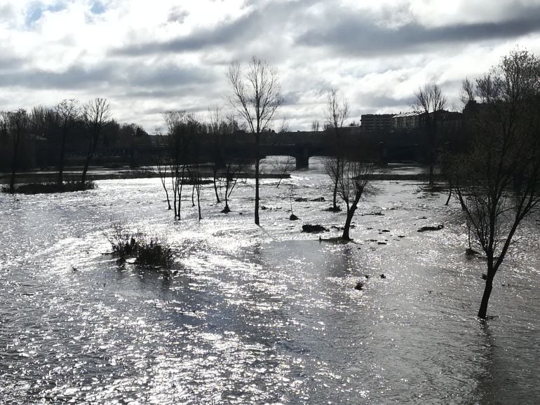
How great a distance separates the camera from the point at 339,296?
21.3m

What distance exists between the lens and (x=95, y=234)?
3675cm

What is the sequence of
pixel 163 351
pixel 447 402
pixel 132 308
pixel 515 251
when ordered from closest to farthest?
pixel 447 402 < pixel 163 351 < pixel 132 308 < pixel 515 251

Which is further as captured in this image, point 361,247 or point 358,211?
point 358,211

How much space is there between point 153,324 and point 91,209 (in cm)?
3822

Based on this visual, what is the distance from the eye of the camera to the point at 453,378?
1380 centimetres

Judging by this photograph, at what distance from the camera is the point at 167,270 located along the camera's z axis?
25.6 m

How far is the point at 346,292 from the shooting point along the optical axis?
22.0 metres

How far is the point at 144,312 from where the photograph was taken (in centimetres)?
1888

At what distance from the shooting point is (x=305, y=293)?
21734mm

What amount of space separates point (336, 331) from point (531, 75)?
10814 mm

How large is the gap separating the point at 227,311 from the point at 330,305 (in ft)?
13.8

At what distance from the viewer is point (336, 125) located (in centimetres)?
6519

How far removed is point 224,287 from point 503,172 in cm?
1233

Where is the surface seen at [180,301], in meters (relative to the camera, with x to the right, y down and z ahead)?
(-3.62, 4.02, 20.25)

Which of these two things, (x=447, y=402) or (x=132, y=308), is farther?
(x=132, y=308)

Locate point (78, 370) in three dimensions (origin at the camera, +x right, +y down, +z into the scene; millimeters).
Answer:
(-5259, 4622, 13750)

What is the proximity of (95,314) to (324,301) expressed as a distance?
891 centimetres

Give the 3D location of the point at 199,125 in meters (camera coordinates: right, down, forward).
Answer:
(-11.07, -12.07, 78.50)

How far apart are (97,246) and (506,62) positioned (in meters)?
25.1

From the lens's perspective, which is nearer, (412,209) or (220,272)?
(220,272)

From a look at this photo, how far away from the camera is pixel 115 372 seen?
13.7m

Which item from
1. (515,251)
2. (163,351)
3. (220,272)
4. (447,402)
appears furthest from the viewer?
(515,251)
